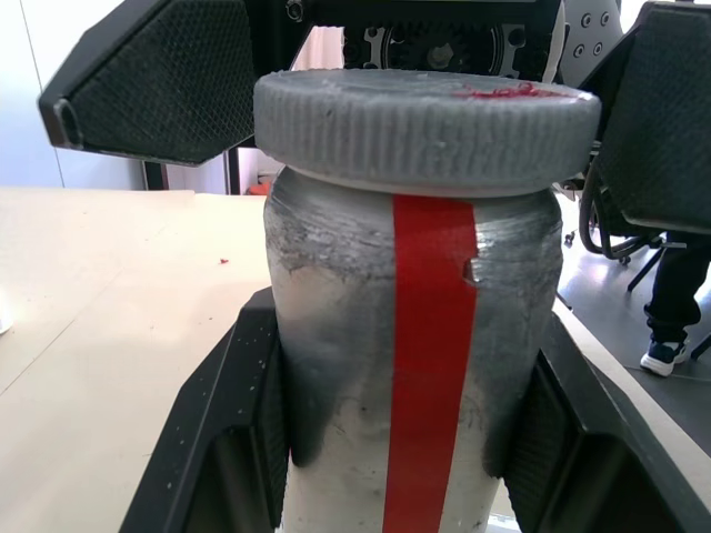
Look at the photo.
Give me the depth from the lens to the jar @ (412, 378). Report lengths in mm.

Estimated at 61 millimeters.

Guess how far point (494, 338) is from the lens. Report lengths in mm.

60 millimeters from the camera.

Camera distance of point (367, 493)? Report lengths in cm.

Roughly 7.1 centimeters from the viewpoint.

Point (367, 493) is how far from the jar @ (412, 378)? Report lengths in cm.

2.5 centimeters or so.

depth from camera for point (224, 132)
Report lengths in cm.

The camera is 8.2 centimeters from point (224, 132).

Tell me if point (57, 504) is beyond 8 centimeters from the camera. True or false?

True.

